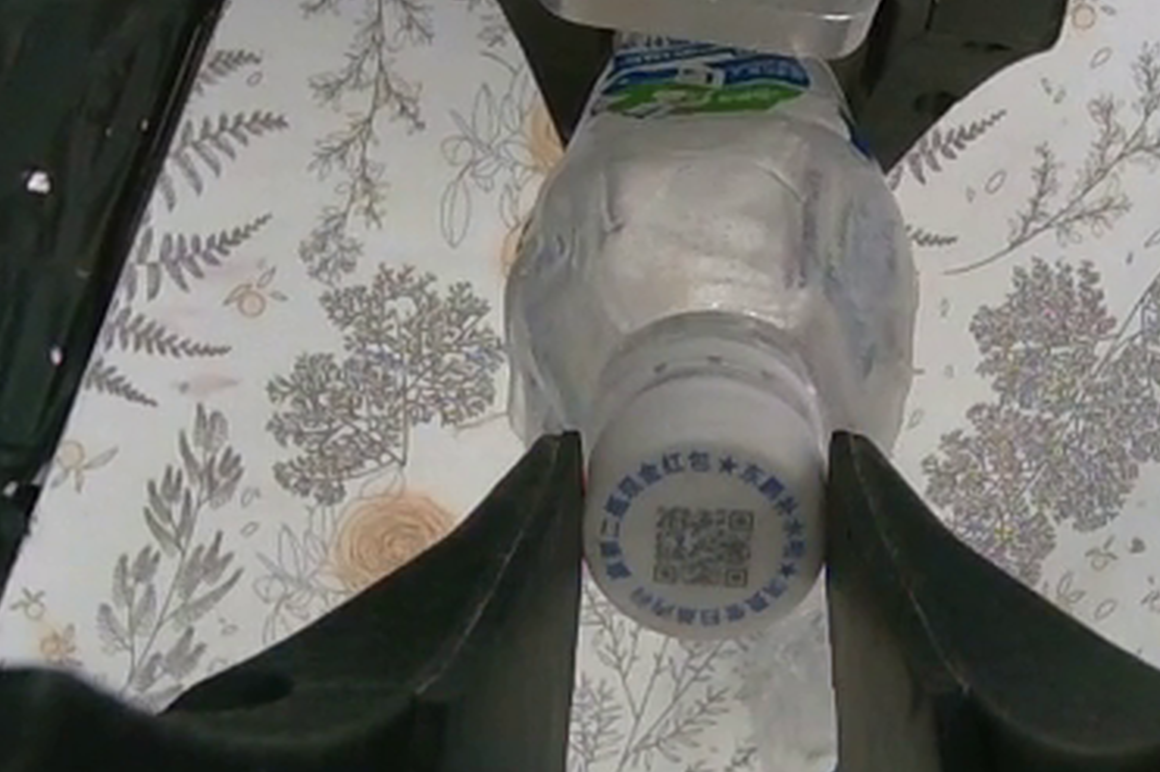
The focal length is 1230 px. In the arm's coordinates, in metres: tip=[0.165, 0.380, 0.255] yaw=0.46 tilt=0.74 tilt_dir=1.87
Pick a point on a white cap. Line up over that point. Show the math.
White cap: pixel (701, 517)
Going straight down, the gripper lands at: (708, 462)
Offset right in the image: about -0.003 m
Offset up in the image: about -0.001 m
Image right, in the arm's axes = (cos(yaw), sin(yaw)) = (cos(0.46), sin(0.46)) = (0.896, 0.444)
Image up, in the arm's axes = (-sin(yaw), cos(yaw)) = (-0.444, 0.896)
Move = offset right * image right + offset up * image up = -0.003 * (0.896, 0.444) + (-0.001) * (-0.444, 0.896) = (-0.002, -0.002) m
Target = tip + move = (0.165, 0.380) + (-0.002, -0.002) = (0.163, 0.378) m
Distance to move = sqrt((-0.002)^2 + (-0.002)^2) = 0.003 m
Lined up already (within 0.02 m)? 0.003 < 0.02, so yes
